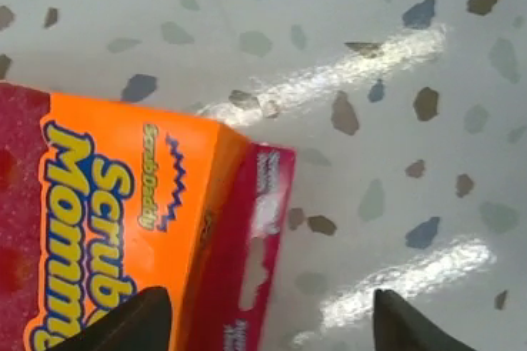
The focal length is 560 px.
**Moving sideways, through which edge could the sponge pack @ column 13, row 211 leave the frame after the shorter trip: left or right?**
left

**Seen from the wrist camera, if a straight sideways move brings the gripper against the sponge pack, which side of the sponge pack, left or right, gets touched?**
right

